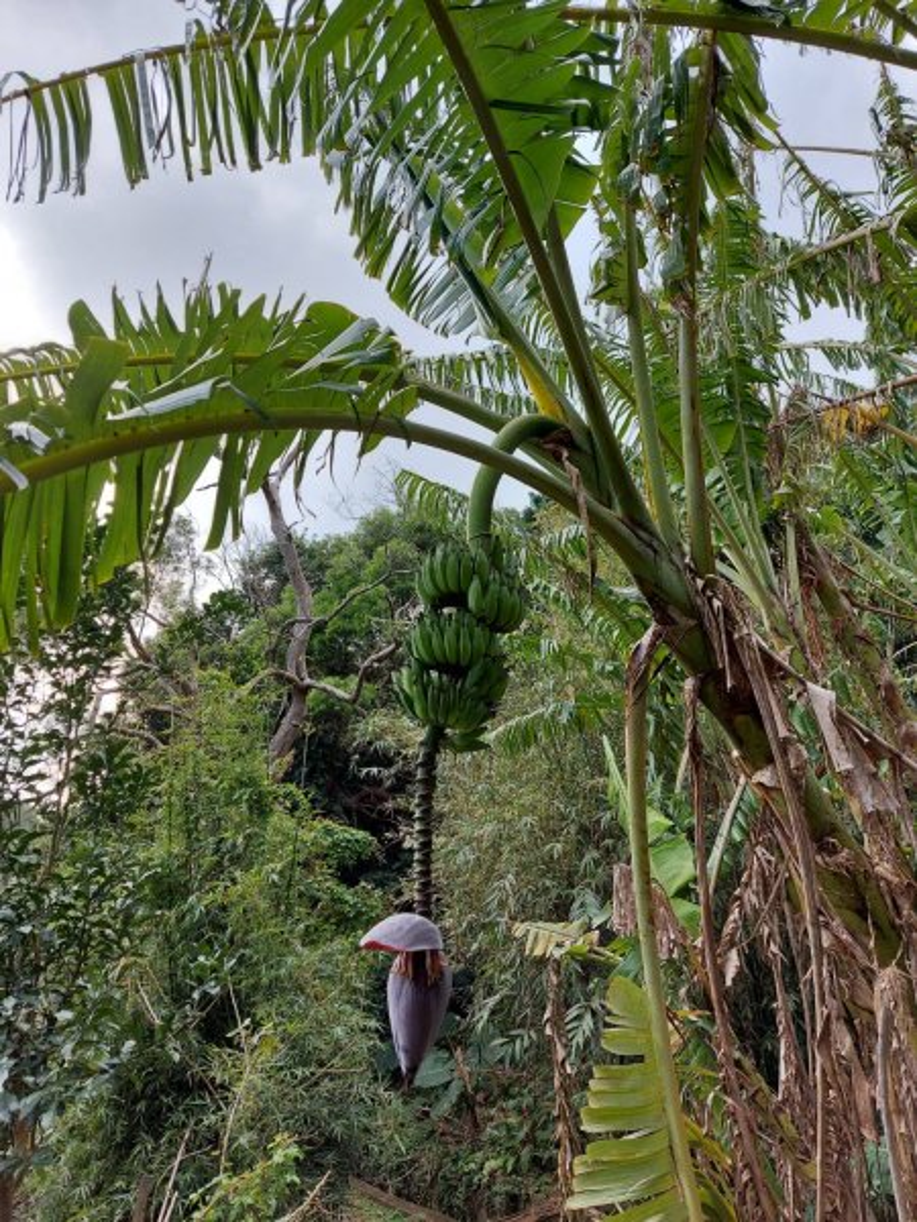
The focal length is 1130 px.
Measured along its longest side, the banana stem at (424,819) is about 1.1 feet.
Out of the bunch of green bananas and the hanging fruit stalk at (455,724), the one that is bigger in person is the hanging fruit stalk.
The photo places the banana stem at (424,819) at a depth of 6.3 feet.
The z-distance from the camera to the bunch of green bananas is 6.7 feet.
